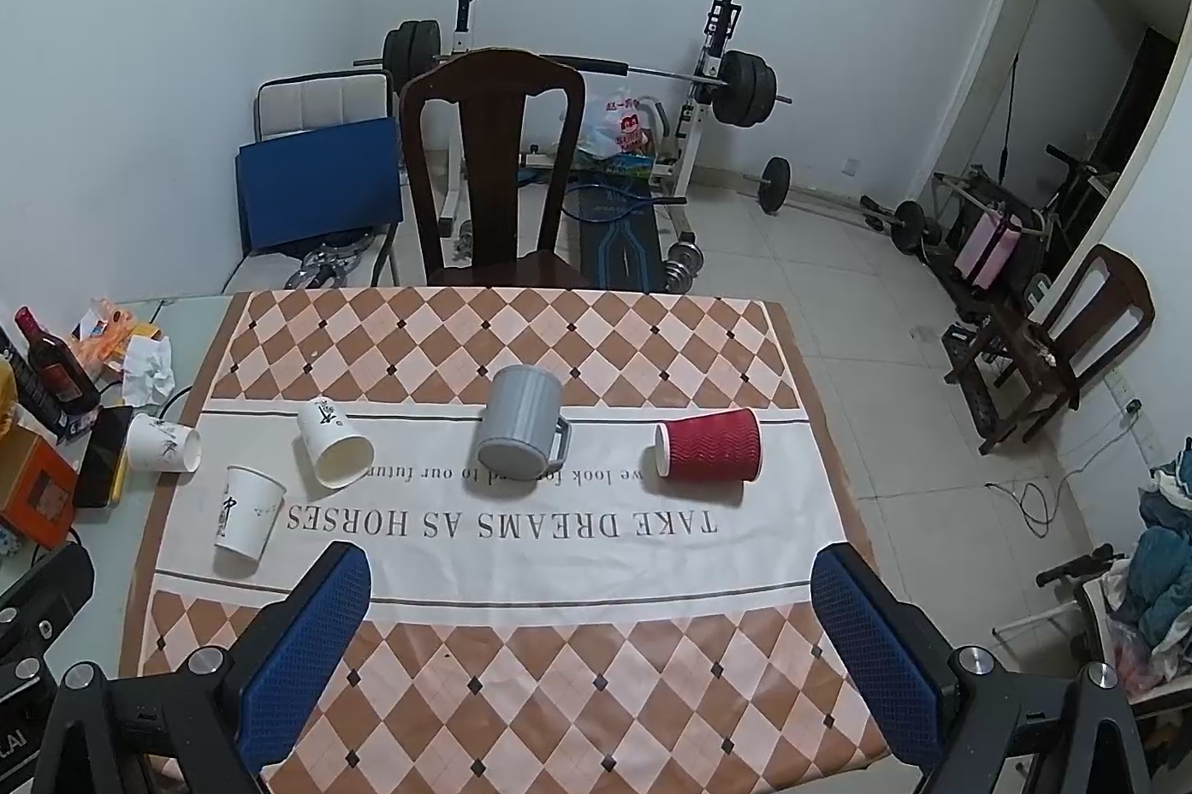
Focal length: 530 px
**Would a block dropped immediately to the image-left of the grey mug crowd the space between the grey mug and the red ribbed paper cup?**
no

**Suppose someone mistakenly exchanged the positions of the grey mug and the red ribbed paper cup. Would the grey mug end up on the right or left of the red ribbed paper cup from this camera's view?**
right

